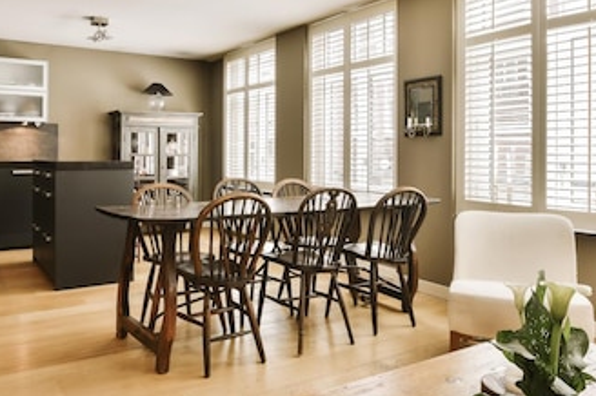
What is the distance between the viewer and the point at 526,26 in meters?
3.75

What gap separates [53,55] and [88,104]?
769 mm

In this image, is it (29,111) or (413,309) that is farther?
(29,111)

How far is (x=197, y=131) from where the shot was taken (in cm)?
740

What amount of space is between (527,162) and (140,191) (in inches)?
108

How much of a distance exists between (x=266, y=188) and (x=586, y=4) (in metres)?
4.05

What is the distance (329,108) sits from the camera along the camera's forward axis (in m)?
5.52

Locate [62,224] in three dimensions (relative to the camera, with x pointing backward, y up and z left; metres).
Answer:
(-4.13, -0.21, 1.94)

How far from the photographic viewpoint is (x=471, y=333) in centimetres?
290

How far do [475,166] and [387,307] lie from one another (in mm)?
1295

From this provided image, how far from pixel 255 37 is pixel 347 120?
1.99 m

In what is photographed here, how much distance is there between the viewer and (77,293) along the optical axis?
412cm

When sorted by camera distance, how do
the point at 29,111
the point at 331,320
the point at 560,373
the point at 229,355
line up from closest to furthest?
the point at 560,373
the point at 229,355
the point at 331,320
the point at 29,111

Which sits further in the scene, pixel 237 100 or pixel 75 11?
pixel 237 100

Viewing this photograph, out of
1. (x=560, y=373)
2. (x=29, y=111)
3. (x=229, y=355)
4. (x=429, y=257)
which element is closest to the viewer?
(x=560, y=373)

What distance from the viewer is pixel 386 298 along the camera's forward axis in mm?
4409

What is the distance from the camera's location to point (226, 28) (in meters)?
5.92

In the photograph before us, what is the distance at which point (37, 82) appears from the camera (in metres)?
6.36

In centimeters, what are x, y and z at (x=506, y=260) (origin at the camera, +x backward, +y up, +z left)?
(-317, -36, -121)

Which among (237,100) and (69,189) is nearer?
(69,189)

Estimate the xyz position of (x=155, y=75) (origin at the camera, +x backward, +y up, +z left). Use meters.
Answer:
(-7.41, 1.82, 2.11)

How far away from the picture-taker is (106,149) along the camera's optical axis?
7048 mm

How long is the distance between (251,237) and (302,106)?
3309mm
